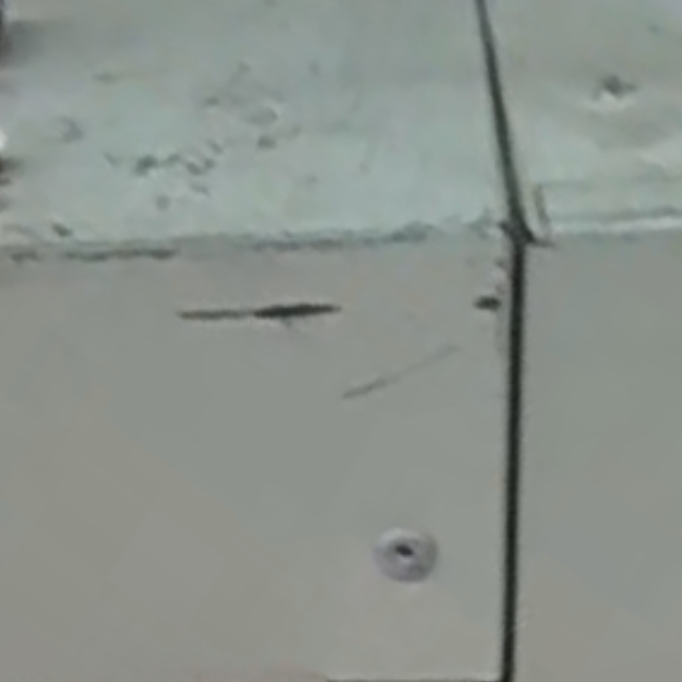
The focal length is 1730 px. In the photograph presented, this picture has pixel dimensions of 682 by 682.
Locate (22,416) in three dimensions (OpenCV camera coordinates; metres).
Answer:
(-0.040, 0.009, 0.215)

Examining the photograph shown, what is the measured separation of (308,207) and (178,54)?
4.9 centimetres

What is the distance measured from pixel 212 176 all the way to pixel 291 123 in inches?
0.62

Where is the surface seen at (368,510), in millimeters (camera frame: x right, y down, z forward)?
(4, 22, 223)

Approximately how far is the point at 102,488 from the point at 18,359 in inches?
0.91

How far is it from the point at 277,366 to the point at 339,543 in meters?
0.029

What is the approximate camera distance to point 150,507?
0.224 meters

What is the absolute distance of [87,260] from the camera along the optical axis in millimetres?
202

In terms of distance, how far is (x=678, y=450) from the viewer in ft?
0.720

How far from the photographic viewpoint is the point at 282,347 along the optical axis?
0.209m

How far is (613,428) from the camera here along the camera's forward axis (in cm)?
21.7

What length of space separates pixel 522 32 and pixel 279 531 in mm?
77

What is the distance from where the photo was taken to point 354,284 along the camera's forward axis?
0.204 metres

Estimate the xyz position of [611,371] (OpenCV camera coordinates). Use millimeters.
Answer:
(32, 4, 212)

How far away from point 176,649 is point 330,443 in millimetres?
40

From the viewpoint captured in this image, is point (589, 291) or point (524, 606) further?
point (524, 606)

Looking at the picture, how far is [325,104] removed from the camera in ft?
0.753

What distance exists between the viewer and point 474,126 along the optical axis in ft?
0.734

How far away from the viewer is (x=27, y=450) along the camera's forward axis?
0.218m

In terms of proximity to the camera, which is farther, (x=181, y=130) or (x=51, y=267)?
(x=181, y=130)

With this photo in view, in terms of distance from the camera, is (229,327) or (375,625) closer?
(229,327)
